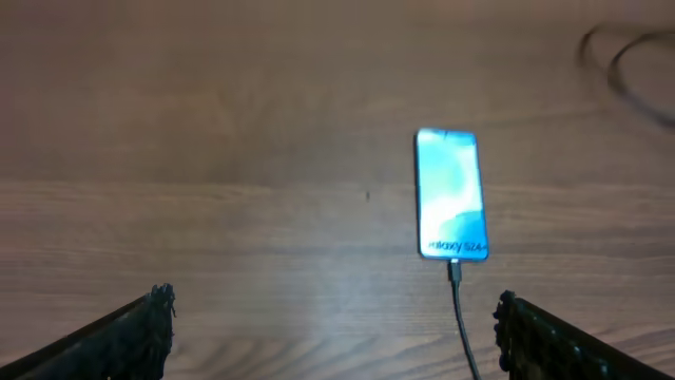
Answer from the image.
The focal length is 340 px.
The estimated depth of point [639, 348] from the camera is 13.9 inches.
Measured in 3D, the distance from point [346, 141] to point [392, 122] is 2.6 inches.
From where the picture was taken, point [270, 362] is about 12.5 inches away.
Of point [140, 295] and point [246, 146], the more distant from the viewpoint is point [246, 146].
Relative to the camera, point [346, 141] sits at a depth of 16.3 inches.
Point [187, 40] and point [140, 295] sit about 12.8 inches from each other.
